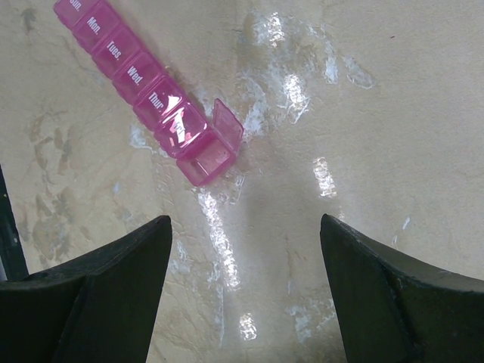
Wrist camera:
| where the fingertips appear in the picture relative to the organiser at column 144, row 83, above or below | below |
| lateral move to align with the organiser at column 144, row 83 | left by 8 cm |
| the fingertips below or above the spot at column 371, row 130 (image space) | below |
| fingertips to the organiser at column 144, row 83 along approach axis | 13 cm |
